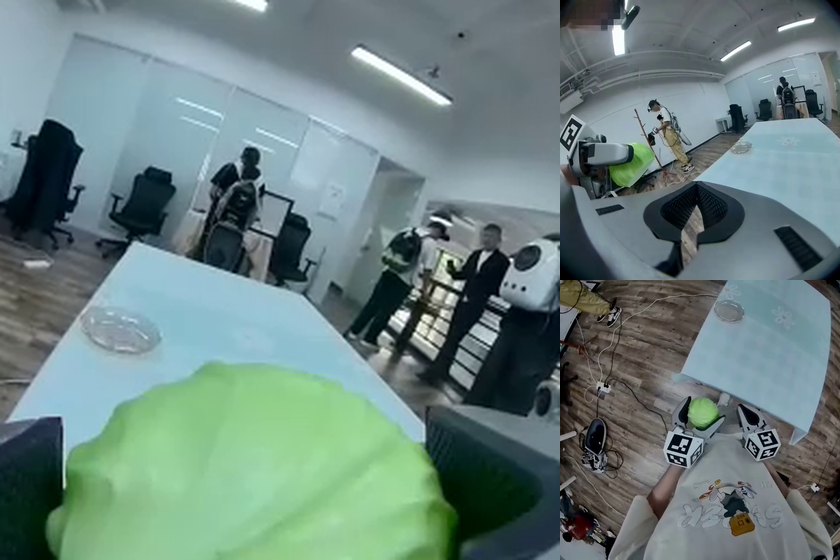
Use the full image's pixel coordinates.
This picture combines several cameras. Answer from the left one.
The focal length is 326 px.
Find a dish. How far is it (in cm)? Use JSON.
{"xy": [124, 333], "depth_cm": 59.9}
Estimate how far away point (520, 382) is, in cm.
157.1
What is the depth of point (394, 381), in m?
2.956
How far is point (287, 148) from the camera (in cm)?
419.7
